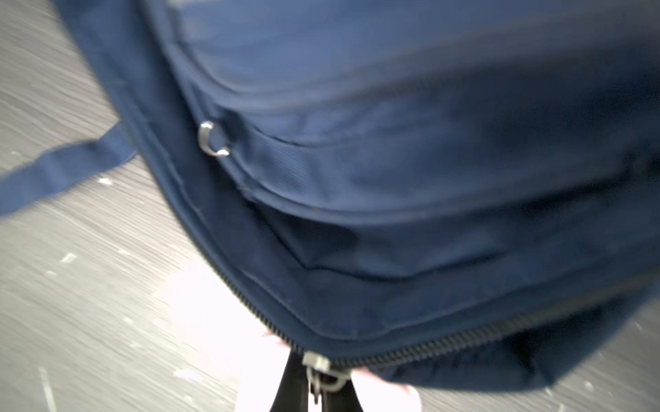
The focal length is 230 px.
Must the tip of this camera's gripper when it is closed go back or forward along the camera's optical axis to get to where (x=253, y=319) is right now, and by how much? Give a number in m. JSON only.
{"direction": "forward", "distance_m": 0.053}

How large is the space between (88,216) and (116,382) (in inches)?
4.26

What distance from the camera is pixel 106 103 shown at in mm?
156

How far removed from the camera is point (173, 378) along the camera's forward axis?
0.154m

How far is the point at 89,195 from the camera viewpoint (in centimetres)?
15.8

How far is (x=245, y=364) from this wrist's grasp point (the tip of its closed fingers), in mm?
85

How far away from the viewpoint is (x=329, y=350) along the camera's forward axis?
0.082 m

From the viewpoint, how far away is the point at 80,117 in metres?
0.158

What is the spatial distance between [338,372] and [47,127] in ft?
0.780

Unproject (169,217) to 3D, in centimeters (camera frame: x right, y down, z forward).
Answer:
(-10.0, 0.6, 15.2)

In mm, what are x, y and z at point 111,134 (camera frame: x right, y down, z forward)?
(-141, -46, 156)

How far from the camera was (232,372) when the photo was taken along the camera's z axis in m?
0.150

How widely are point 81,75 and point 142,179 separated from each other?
0.080 meters

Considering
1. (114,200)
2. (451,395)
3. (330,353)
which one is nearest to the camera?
(330,353)

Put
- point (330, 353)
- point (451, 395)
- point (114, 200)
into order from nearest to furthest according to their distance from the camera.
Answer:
point (330, 353) < point (451, 395) < point (114, 200)

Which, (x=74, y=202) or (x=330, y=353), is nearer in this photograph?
(x=330, y=353)

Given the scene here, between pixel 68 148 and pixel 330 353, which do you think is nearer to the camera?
pixel 330 353

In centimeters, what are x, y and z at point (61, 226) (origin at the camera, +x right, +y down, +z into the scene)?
(-18.1, 1.2, 16.1)

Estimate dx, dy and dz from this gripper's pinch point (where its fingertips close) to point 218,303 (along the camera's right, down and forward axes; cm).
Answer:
(-6.7, 0.8, 5.5)

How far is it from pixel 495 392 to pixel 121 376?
0.779ft

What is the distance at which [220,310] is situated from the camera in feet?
0.492

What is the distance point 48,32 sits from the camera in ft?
0.522

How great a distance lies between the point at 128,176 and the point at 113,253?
5.1cm

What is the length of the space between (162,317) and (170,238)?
50 mm

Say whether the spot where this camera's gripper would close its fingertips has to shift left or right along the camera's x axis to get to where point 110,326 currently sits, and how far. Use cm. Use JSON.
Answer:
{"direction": "left", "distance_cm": 14.4}

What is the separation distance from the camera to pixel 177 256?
0.152 meters
